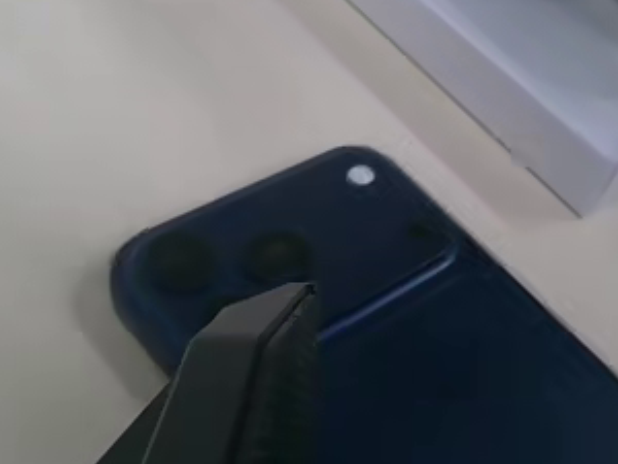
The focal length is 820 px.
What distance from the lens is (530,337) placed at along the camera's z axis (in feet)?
0.576

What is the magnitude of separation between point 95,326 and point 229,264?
0.029 metres

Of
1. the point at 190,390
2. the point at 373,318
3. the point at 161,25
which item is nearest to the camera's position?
the point at 190,390

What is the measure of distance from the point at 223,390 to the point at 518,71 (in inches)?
6.49

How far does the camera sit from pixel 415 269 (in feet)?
0.596

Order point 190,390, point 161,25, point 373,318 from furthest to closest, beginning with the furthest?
point 161,25 → point 373,318 → point 190,390

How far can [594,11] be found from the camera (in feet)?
0.824

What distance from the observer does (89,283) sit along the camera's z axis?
0.572ft

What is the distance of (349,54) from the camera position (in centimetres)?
23.9

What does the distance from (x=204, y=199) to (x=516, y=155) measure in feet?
0.282

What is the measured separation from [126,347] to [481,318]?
0.245ft

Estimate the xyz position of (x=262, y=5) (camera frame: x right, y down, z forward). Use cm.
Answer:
(-1.3, -6.8, 24.7)

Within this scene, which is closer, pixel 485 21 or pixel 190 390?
pixel 190 390

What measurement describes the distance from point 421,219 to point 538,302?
3.4 cm

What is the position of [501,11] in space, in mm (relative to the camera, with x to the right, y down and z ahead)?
(60, -68, 246)

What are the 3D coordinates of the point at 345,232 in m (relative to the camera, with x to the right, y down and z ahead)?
(0.009, 0.000, 0.186)

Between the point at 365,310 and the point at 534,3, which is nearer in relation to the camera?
the point at 365,310

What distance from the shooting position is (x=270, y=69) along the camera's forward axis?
0.230 m

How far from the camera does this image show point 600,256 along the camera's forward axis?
0.202 meters

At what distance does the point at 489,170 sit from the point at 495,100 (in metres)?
0.020

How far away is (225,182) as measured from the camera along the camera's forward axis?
0.655 ft

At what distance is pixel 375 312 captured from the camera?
0.569 ft

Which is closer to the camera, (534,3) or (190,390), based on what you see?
(190,390)
